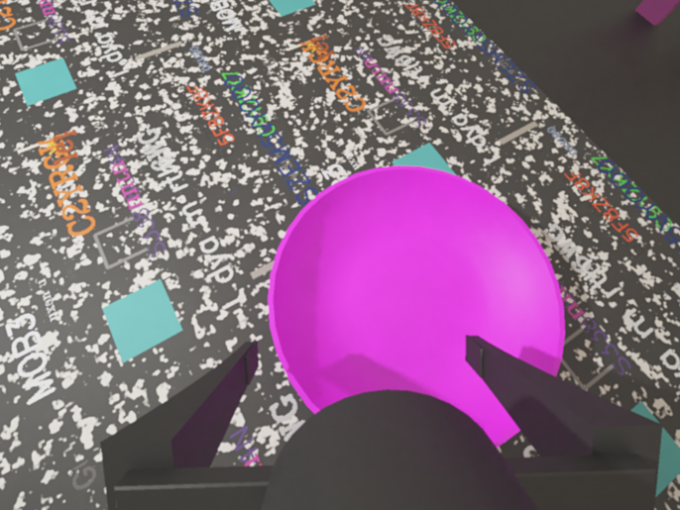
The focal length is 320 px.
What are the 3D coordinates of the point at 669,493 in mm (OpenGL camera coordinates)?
(204, -148, -196)

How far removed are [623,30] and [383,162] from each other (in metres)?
2.375

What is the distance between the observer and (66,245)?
232 mm

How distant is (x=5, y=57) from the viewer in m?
0.286

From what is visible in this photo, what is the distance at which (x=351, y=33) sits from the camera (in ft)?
1.032

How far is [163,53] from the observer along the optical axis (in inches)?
11.62

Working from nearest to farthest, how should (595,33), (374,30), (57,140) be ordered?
(57,140) < (374,30) < (595,33)

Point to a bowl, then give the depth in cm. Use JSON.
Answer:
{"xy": [410, 291], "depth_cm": 22.7}

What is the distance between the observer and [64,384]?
7.97 inches

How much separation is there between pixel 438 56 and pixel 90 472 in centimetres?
42.2

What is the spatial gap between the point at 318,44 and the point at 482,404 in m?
0.336

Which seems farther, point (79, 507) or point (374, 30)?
point (374, 30)

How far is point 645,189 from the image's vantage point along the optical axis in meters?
1.363

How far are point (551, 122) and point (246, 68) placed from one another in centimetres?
28.7

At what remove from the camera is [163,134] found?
0.873 ft

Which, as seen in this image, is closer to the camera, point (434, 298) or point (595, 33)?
point (434, 298)

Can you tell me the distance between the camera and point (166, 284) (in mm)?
225

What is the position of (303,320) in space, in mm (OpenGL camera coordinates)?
(-23, -42, -204)
